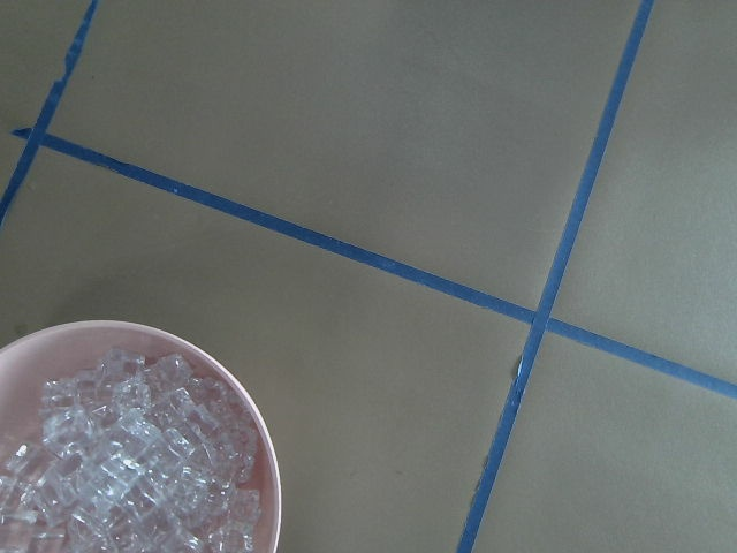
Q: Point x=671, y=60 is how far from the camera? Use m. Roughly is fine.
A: 0.42 m
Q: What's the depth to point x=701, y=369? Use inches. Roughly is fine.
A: 16 in
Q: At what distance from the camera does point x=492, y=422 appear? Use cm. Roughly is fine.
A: 39 cm
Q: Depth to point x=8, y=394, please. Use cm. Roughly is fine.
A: 33 cm
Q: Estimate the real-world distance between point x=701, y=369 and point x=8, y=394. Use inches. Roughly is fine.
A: 19 in
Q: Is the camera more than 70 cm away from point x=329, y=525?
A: No
